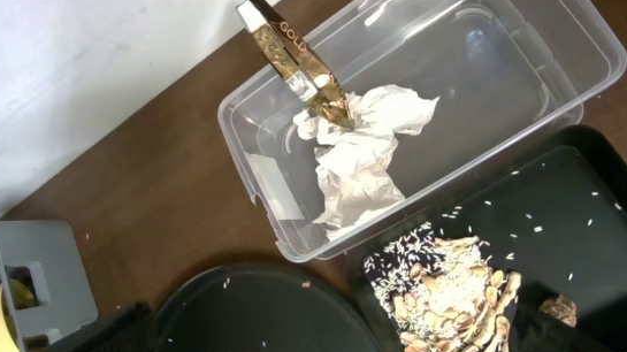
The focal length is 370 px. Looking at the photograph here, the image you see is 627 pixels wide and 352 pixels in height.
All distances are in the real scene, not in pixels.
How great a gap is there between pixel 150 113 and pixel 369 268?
39.2 centimetres

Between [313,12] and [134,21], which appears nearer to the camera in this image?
[134,21]

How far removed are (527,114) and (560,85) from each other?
4.0 centimetres

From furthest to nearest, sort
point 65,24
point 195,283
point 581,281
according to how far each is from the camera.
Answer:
point 195,283, point 65,24, point 581,281

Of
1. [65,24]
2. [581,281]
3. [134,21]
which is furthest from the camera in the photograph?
[134,21]

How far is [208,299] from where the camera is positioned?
479 mm

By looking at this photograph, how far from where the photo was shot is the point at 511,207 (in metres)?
0.366

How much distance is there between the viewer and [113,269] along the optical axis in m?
0.549

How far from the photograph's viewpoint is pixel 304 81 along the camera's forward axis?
0.371 metres

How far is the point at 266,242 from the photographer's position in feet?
1.522

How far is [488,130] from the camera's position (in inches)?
15.07

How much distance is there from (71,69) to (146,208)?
199mm

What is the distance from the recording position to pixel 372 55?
1.428ft

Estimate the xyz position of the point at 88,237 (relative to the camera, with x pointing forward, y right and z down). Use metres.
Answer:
(0.575, -0.340, 0.093)

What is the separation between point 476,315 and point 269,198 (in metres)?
0.236

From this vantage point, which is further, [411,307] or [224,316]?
[224,316]

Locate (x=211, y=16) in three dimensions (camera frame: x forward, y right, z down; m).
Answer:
(0.480, -0.128, -0.200)

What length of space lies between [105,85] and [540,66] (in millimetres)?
522

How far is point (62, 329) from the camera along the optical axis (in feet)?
1.625

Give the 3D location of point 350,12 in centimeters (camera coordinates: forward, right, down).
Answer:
(36.4, 3.6, -15.9)

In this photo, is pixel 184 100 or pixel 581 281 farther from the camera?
pixel 184 100

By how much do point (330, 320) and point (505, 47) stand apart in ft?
1.156

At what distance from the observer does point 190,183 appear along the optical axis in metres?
0.519
